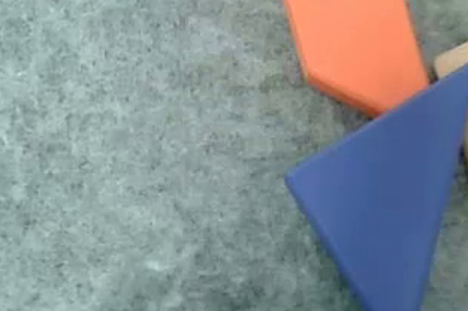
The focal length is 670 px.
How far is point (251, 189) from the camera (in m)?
0.158
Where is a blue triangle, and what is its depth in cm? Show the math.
Location: (371, 193)
Edge pixels: (289, 173), (443, 211)
Span in pixels = √((443 − 289)² + (211 − 173)²) = 159 px
Physical span ≈ 3.3 cm
Distance = focal length × physical span ÷ span in pixels = 670 × 3.3 ÷ 159 = 13.9 cm
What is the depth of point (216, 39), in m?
0.167
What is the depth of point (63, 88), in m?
0.166
